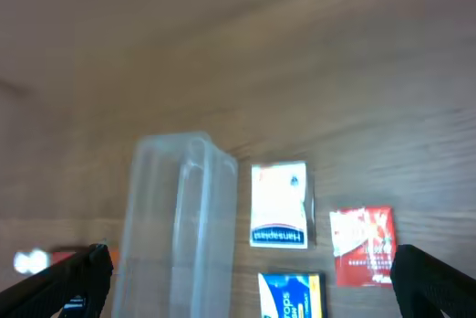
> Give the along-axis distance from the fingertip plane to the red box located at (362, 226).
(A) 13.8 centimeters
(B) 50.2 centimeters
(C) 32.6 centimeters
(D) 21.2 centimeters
D
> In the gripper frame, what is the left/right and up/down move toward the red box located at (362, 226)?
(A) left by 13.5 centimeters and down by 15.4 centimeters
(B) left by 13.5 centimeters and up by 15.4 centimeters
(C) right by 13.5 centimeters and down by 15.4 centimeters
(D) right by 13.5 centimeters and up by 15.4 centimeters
C
